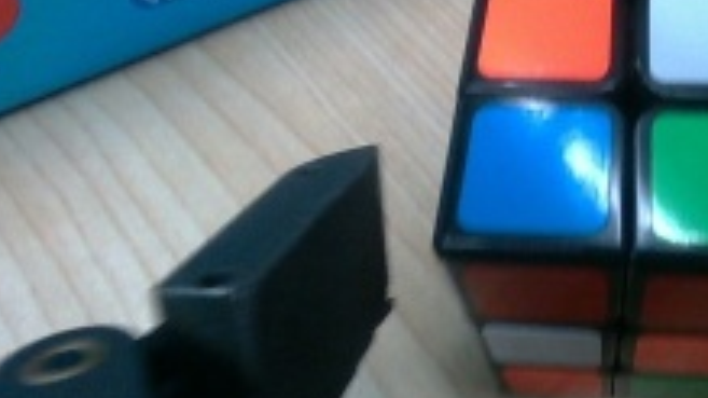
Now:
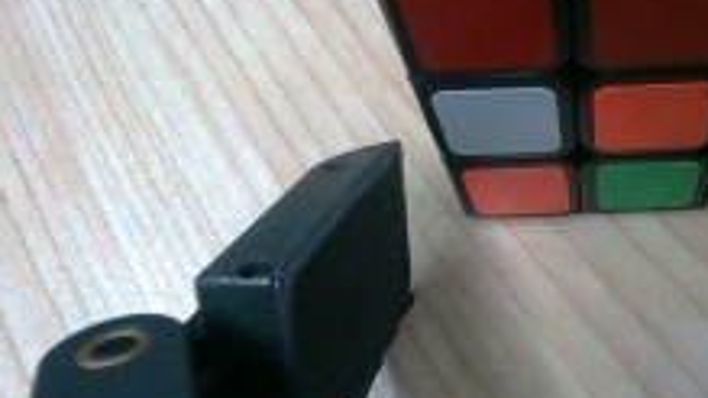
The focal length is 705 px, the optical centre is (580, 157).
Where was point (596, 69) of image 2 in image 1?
on the gripper
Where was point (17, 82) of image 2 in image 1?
out of view
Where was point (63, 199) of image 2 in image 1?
out of view
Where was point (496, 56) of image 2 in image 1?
on the gripper
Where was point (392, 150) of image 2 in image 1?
on the gripper
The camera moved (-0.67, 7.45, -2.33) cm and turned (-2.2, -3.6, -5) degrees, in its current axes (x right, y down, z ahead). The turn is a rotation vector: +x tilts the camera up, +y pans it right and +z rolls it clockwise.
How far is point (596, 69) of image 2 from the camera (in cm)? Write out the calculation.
Match in image 1: it moves with the camera, so can't triangulate
Estimated depth ≈ 7.1 cm
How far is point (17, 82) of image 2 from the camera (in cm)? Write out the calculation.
Match in image 1: out of view, so can't triangulate
Estimated depth ≈ 12.6 cm
